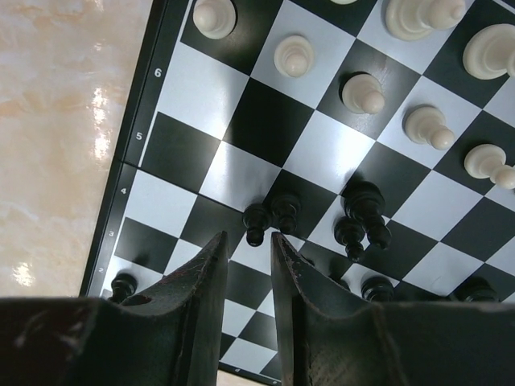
Moving sideways at a steady speed, the white pawn near [485, 161] would exit the picture slowest by heading which way, left or right?
Left

Is it true or false that the small cream pawn near [362, 94] lies on the side of the white pawn near [485, 161] opposite the left?
False

Where would the small cream pawn near [362, 94] land, bottom or top, once the image is given a quarter-turn clockwise?
Bottom

